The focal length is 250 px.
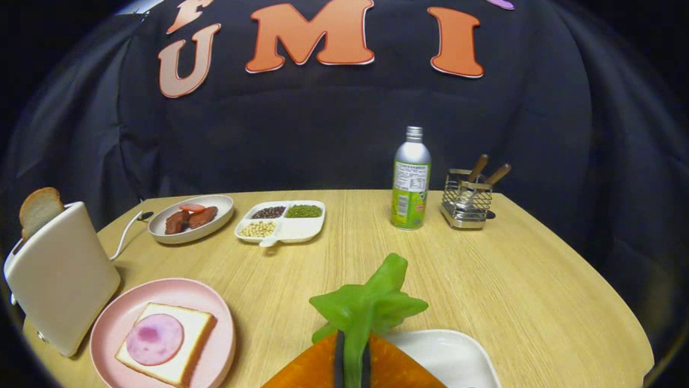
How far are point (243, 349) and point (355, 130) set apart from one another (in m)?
0.649

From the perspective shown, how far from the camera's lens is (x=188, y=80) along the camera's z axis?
0.649m

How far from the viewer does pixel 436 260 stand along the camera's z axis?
0.346 metres

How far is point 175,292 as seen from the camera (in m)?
0.242

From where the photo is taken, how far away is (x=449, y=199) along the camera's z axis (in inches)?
18.61

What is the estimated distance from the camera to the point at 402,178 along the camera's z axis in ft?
1.373

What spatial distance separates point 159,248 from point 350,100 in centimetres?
62.5

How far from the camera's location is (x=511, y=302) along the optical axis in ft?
0.772

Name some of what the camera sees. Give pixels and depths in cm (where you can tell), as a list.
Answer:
- wooden table [544, 291]: 24.3 cm
- divided tray [301, 231]: 42.5 cm
- bottle [411, 178]: 41.0 cm
- wire utensil holder [467, 200]
- toaster [62, 276]
- pink plate [113, 329]

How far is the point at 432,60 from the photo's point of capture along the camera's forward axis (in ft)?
1.909

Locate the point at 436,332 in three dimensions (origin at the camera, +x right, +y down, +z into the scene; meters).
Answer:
(0.085, 0.143, 0.182)

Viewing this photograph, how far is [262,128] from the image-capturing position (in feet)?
2.328

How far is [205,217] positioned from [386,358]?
503 millimetres

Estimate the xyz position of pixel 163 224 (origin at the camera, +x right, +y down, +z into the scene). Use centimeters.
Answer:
(-41.7, 5.8, 45.8)

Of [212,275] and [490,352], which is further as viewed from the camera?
[212,275]

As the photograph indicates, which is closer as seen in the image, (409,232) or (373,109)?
(409,232)

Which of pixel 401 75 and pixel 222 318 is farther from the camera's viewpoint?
pixel 401 75

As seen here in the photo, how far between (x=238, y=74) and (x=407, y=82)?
1.643 ft
